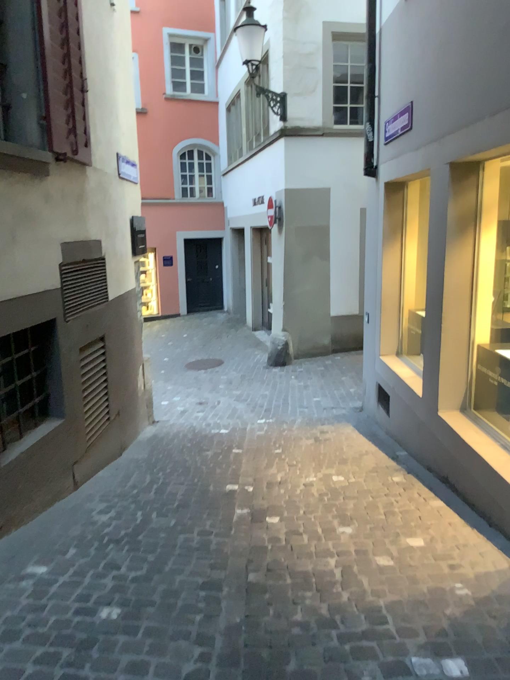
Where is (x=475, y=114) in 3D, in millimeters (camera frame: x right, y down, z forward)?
(1275, -1256, 3246)

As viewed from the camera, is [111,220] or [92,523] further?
[111,220]

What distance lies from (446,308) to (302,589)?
2299 millimetres

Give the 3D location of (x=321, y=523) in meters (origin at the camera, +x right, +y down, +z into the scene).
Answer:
(0.40, 1.12, 3.31)

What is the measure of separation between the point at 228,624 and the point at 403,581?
0.84 metres

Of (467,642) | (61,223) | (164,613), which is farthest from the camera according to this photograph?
(61,223)

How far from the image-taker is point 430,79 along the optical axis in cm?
402

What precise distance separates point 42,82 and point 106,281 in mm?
1573

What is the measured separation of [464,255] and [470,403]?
1052 mm

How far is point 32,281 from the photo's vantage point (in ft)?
10.9

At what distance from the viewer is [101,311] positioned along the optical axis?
14.7ft

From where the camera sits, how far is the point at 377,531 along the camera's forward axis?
3158 mm

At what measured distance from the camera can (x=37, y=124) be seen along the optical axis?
347cm

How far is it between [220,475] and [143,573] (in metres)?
1.63

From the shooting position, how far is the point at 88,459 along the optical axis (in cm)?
420

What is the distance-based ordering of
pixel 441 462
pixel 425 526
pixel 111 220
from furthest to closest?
pixel 111 220 → pixel 441 462 → pixel 425 526

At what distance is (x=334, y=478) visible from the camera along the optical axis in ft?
13.5

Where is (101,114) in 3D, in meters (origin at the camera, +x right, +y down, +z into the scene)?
(-1.19, -1.70, 4.39)

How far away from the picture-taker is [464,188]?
12.5ft

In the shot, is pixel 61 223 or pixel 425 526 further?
pixel 61 223

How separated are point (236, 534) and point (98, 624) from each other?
1.08 metres

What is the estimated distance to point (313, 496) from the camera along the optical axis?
377 cm

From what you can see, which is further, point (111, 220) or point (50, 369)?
point (111, 220)
